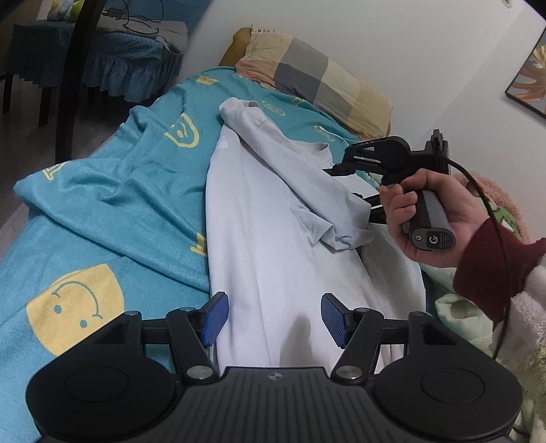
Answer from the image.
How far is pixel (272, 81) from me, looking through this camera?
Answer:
0.726 m
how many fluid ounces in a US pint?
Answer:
A US pint is 16 US fluid ounces.
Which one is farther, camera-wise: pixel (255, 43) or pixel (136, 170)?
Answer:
Pixel (255, 43)
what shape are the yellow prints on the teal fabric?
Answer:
They're roughly round.
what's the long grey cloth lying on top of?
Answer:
the teal printed fabric
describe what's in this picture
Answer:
A hand holds a black power drill over a bed with teal printed fabric and a long grey cloth on it, with two black gripper fingers in the foreground.
